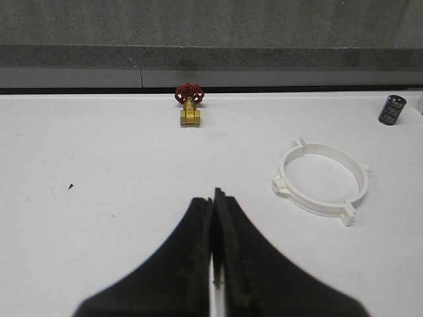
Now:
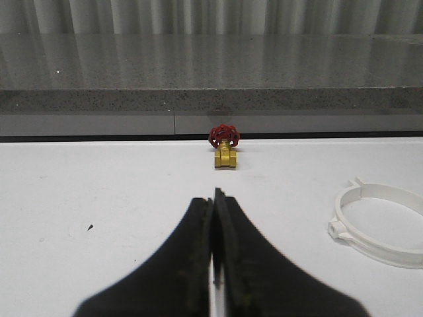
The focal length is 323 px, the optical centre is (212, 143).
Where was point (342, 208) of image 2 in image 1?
[286, 165]
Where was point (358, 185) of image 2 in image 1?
[301, 145]
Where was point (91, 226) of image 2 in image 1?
[71, 185]
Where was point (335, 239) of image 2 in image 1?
[276, 193]
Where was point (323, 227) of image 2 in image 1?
[268, 182]
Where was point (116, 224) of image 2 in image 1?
[94, 182]
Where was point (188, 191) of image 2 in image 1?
[157, 150]
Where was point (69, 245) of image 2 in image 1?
[53, 203]
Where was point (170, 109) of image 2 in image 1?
[136, 65]
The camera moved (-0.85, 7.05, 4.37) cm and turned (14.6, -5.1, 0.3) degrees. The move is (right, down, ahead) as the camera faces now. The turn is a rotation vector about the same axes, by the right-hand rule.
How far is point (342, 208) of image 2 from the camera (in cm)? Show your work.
Same point in image 1: (286, 165)
Lens distortion: small
Without the rotation = (286, 165) rotated by (-14.6, 5.1, -0.3) degrees = (322, 252)
Parallax in y = 252 - 208 = 44 px
Pixels from centre = 252 - 143 = 109 px
Depth = (focal length · move down - pixels from centre · move ahead) / parallax = (323 · 7.05 - 109 · 4.37) / 44 = (2277.15 - 476.33) / 44 = 1800.82 / 44 = 40.9 cm
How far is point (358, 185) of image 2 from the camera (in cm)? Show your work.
Same point in image 1: (301, 145)
Lens distortion: small
Without the rotation = (301, 145) rotated by (-14.6, 5.1, -0.3) degrees = (337, 230)
Parallax in y = 230 - 185 = 45 px
Pixels from centre = 230 - 143 = 87 px
Depth = (focal length · move down - pixels from centre · move ahead) / parallax = (323 · 7.05 - 87 · 4.37) / 45 = (2277.15 - 380.19) / 45 = 1896.96 / 45 = 42.2 cm
